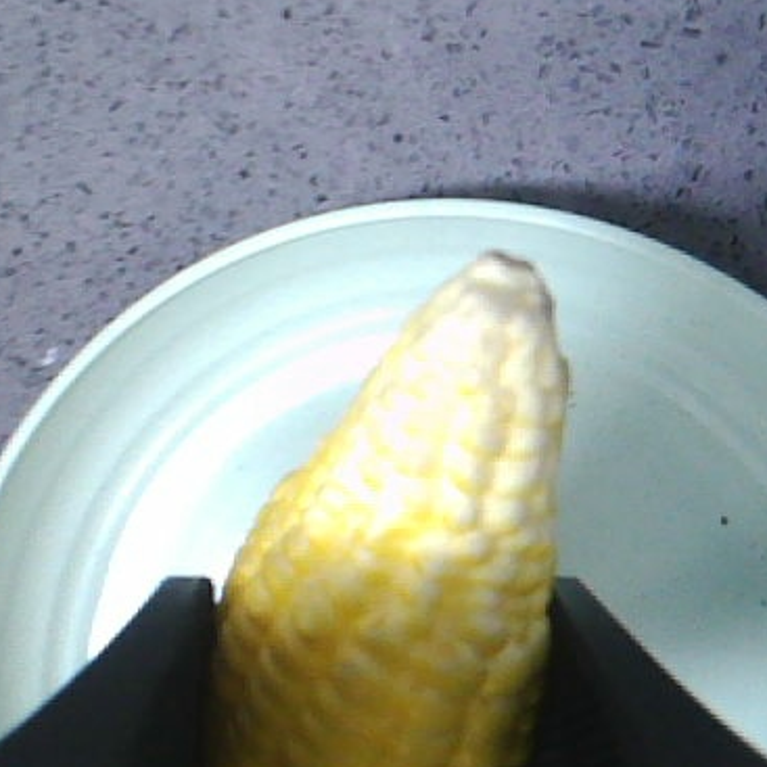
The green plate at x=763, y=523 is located 9 cm from the end effector's fingertips.
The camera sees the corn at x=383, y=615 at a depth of 10 cm.
